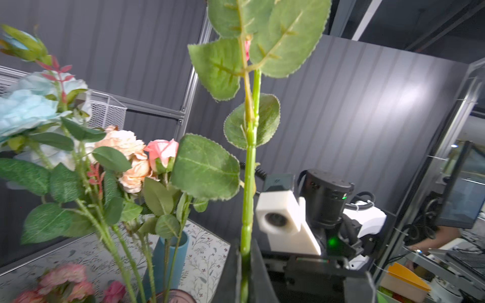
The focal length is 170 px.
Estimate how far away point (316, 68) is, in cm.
68.7
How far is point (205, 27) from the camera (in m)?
0.796
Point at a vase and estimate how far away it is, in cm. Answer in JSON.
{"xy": [159, 251], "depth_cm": 38.8}
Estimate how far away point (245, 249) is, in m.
0.082
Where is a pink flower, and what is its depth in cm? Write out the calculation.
Location: (160, 148)
Edge pixels: (158, 139), (167, 163)
Size in the image = sqrt((167 - 158)**2 + (163 - 139)**2) = 26 px
Physical size ~ 4.1 cm
Distance = focal length * physical size / size in the image = 170 * 4.1 / 26 = 26.8 cm
